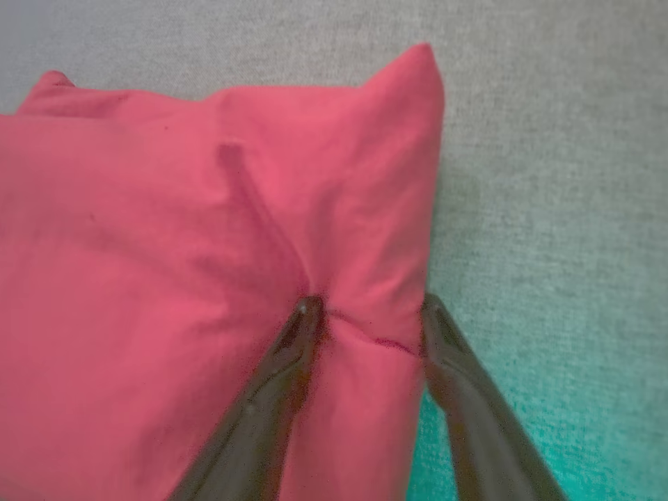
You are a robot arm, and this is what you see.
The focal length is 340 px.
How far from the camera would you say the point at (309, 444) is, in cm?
9.1 cm
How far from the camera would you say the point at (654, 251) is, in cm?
8.2 cm
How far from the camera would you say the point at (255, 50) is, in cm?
15.8 cm
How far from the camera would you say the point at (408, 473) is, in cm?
8.5 cm
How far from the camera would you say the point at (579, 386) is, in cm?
7.9 cm
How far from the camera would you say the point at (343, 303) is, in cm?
9.5 cm
